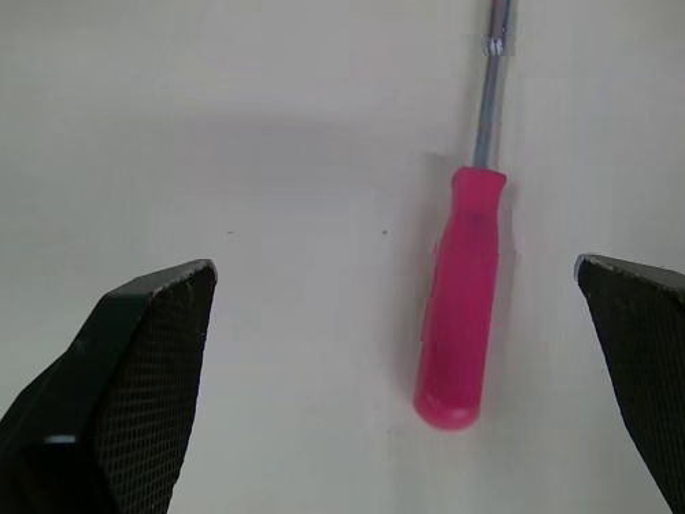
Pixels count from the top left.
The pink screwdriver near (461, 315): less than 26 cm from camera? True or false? True
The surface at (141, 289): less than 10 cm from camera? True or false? True
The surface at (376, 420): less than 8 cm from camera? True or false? False
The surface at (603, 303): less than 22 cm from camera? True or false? True
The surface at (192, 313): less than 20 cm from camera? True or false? True
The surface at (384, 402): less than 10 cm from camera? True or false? False
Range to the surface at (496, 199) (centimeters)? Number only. 18.6
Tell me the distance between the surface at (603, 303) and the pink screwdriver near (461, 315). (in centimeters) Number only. 7.9
